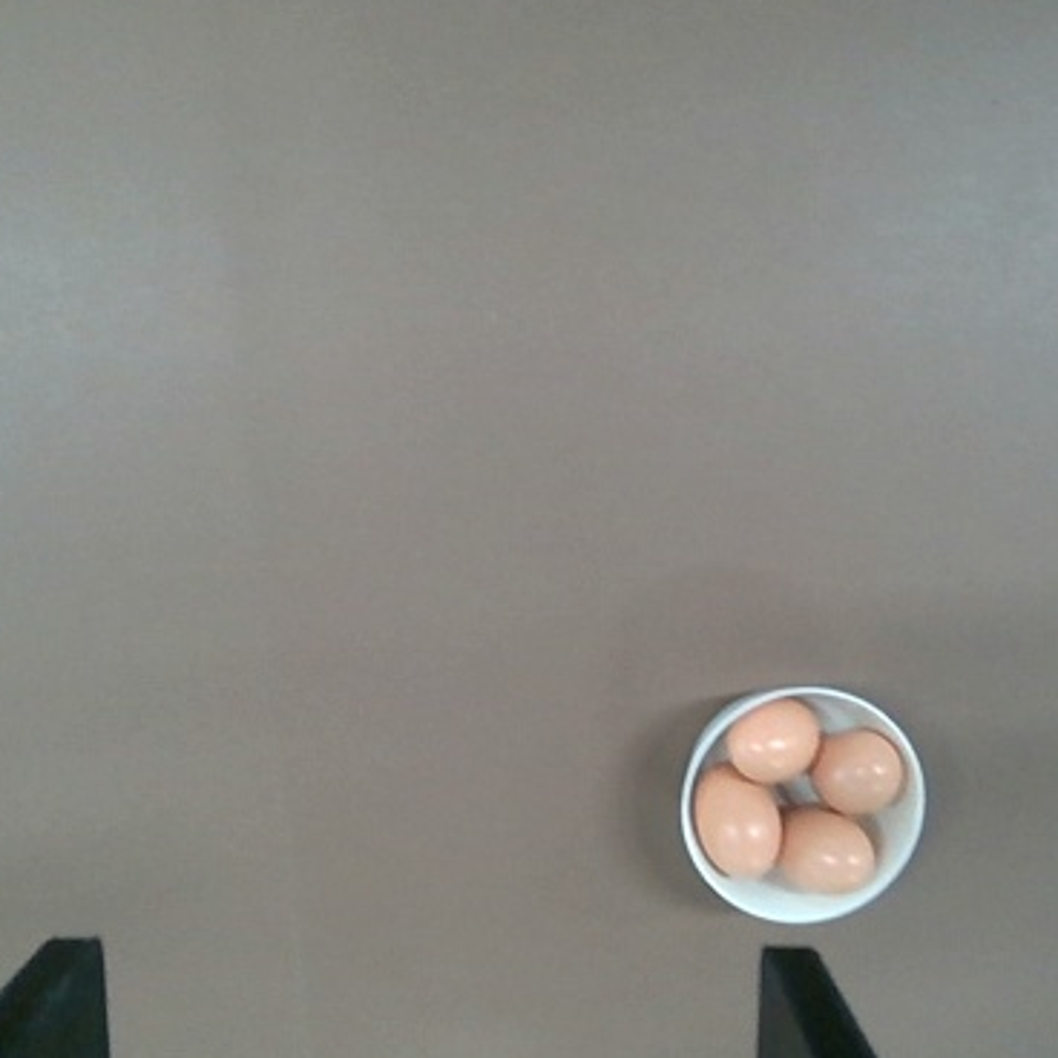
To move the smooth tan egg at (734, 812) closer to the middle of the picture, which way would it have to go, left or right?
left
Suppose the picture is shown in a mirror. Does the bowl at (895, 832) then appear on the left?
yes
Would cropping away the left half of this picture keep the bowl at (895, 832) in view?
yes
